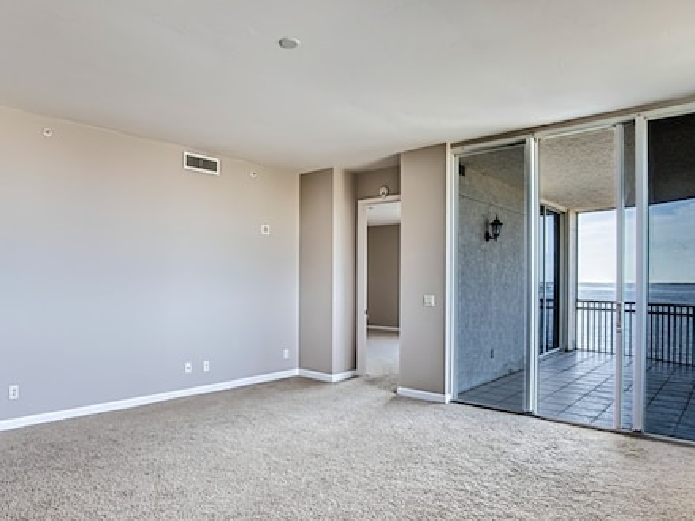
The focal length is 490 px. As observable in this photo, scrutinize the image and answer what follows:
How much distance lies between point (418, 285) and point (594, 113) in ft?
7.95

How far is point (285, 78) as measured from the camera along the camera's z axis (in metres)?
3.64

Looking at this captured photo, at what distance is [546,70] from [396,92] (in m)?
1.09

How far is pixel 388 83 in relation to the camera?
3786mm

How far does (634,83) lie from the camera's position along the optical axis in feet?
12.8

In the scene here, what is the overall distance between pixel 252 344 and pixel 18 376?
269cm

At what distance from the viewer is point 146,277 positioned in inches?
202

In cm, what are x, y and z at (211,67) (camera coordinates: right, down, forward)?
(-96, -135, 342)

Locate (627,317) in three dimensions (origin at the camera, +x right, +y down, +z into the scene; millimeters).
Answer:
(2533, 528, 4570)

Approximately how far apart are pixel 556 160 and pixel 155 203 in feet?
15.4

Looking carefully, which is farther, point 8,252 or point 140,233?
point 140,233

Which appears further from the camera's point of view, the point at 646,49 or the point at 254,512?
the point at 646,49

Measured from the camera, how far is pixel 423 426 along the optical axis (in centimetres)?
450

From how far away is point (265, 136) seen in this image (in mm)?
5136

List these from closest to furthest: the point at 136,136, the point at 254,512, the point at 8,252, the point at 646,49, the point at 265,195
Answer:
the point at 254,512, the point at 646,49, the point at 8,252, the point at 136,136, the point at 265,195

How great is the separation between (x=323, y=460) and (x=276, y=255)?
347cm

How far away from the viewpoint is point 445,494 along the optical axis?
306 centimetres

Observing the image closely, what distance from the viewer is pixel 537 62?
3.51m

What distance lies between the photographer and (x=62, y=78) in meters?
3.53

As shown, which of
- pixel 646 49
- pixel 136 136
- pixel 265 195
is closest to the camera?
pixel 646 49

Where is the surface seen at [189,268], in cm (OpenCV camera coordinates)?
(-186, 10, 555)

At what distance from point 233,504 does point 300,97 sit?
121 inches
